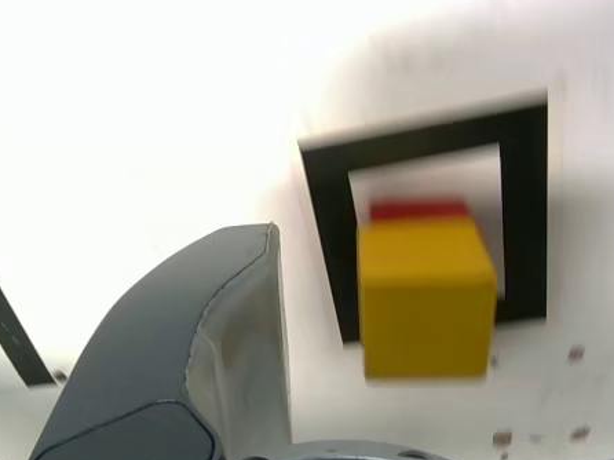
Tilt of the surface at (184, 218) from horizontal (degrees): 0
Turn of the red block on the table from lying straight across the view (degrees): 5
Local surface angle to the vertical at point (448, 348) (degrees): 89
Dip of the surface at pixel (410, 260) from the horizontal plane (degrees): 89
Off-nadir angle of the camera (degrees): 26
